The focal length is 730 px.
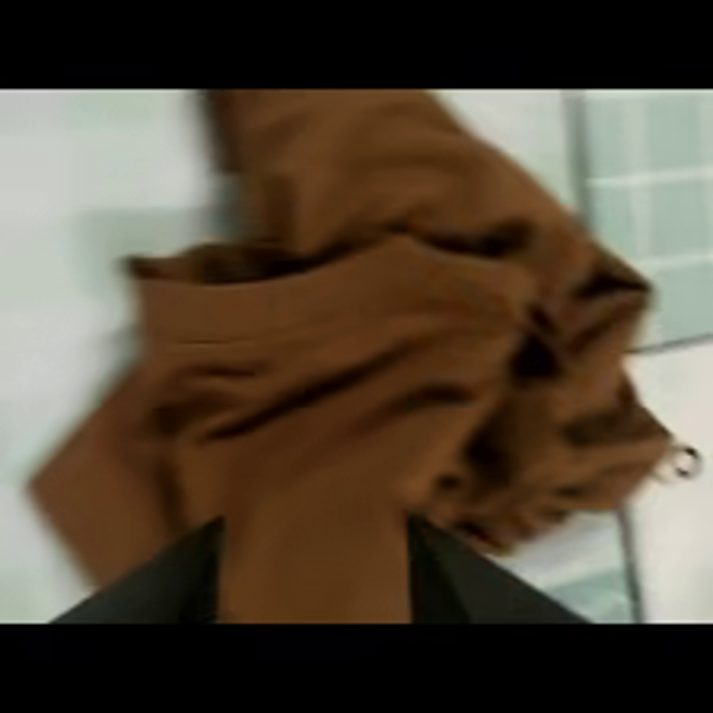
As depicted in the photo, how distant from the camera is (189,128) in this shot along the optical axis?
371mm

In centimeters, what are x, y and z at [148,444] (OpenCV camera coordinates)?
(-7.8, 2.3, 35.3)

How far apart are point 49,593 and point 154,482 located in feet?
0.256

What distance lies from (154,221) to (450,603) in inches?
10.70

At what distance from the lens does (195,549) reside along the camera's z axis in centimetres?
16.8

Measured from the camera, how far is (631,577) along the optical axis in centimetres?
42.5

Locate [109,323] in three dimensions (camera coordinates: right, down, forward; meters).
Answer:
(-0.099, -0.036, 0.363)

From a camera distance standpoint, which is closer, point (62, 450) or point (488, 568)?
point (488, 568)

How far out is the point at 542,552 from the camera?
0.412 metres

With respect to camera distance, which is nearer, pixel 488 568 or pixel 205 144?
pixel 488 568

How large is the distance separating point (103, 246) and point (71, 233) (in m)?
0.016

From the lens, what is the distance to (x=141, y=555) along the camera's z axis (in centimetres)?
35.5

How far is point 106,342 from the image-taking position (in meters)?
0.362

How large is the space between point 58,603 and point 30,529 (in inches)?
1.53

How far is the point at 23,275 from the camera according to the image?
35.4 cm

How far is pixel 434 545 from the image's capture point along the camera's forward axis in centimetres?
17.3

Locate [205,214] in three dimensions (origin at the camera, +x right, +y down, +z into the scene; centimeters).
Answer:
(-5.3, -9.3, 37.3)

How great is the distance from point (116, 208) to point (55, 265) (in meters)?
0.041

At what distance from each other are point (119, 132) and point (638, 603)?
38.4 centimetres

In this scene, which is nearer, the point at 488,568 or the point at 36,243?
the point at 488,568

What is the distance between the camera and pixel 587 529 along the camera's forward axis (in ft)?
1.375
